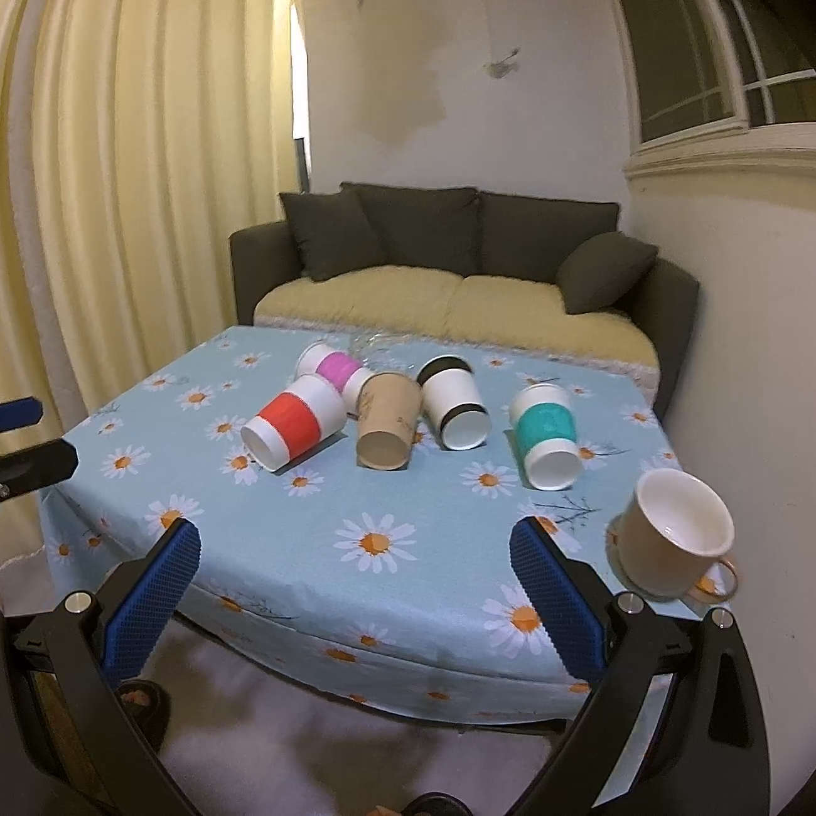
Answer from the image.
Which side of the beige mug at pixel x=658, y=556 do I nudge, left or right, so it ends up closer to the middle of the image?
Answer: right
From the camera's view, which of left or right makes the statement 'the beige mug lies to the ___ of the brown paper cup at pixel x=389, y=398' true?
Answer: right
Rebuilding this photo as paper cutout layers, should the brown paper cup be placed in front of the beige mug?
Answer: no
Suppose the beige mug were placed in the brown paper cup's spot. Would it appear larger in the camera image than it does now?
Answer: no
